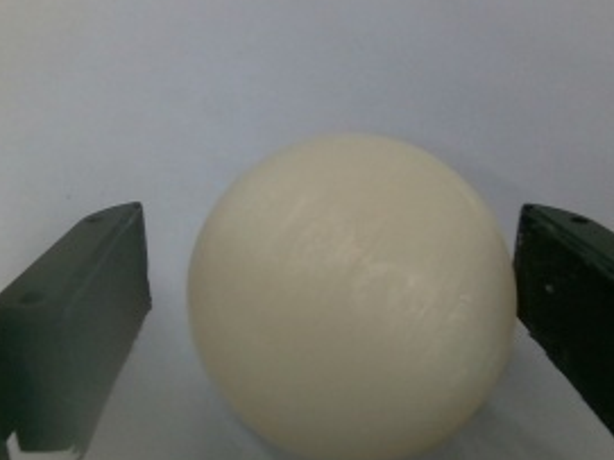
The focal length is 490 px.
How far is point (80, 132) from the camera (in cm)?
15.2
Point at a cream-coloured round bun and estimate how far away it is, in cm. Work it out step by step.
Location: (352, 279)
Edges: (204, 359), (501, 241)
Apparent size = sqrt((501 - 204)^2 + (359 - 241)^2) = 320 px
Actual size: about 5.9 cm
Depth = focal length * actual size / apparent size = 490 * 5.9 / 320 = 9.0 cm
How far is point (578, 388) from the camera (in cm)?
7.7
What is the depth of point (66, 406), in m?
0.065
